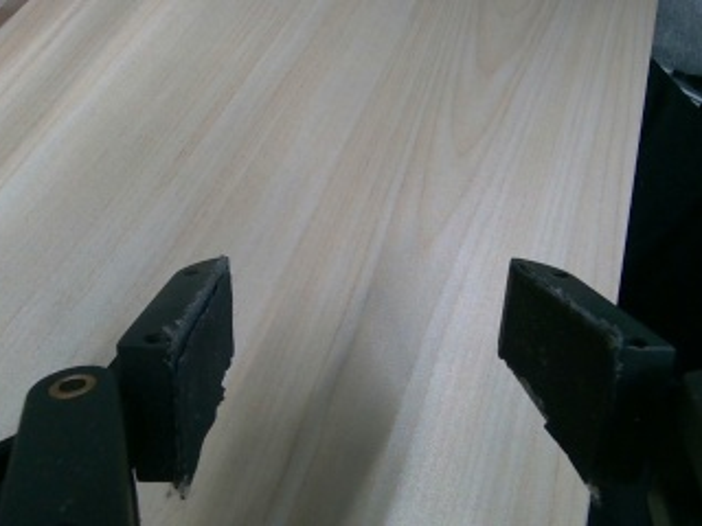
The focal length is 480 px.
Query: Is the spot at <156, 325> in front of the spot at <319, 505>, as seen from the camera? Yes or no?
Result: Yes.
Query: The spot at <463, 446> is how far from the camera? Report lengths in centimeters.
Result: 13.6
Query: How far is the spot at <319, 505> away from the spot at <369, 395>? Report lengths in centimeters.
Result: 3.1
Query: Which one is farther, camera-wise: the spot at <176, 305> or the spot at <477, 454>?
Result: spot at <477, 454>
